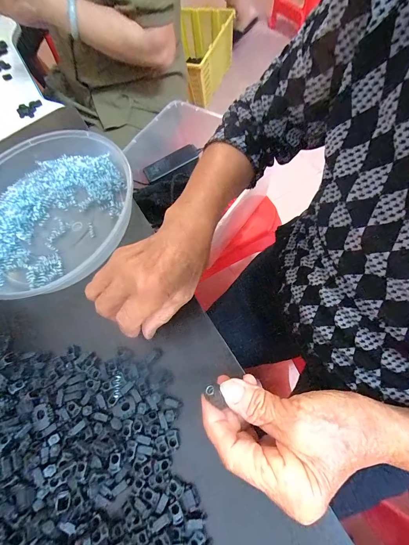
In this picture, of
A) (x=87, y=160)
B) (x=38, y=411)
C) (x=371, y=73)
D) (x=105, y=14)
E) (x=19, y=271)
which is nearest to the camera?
(x=371, y=73)

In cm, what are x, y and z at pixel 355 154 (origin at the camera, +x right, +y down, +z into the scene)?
(12.4, -9.7, 21.6)

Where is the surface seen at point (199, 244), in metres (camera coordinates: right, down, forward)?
(-0.004, -0.024, 0.231)

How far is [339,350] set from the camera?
282 millimetres

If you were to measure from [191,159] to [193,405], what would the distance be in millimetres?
542

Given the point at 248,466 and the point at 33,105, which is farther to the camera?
the point at 33,105

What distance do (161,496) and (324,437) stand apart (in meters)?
0.144

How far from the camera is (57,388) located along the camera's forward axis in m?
0.254

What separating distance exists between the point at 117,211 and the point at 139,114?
21.35 inches

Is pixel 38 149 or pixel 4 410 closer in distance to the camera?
pixel 4 410

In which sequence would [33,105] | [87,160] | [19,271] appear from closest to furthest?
[19,271] < [87,160] < [33,105]

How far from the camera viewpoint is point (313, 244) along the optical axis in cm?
29.6

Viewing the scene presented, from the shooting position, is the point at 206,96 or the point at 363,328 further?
the point at 206,96

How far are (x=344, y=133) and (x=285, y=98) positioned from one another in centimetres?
7.7

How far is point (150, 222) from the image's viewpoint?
479 millimetres

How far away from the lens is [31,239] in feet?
1.102

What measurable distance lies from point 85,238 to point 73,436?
0.697 ft

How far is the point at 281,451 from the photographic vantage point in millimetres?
155

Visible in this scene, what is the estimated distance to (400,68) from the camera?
17.2cm

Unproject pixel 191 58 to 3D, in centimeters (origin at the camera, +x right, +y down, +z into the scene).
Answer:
(-8.3, -139.9, 172.3)

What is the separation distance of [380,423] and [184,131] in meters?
0.681

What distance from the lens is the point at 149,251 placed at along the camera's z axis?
22.6 centimetres

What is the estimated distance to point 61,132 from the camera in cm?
35.8
